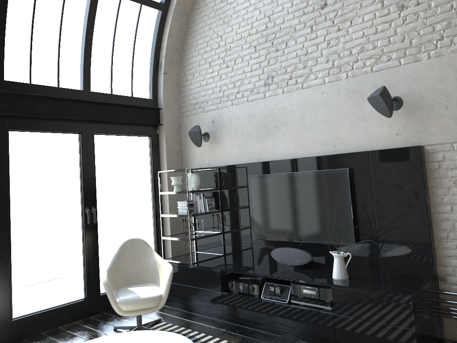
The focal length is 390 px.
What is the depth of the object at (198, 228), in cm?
508.6
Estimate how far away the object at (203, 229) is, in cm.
506.8
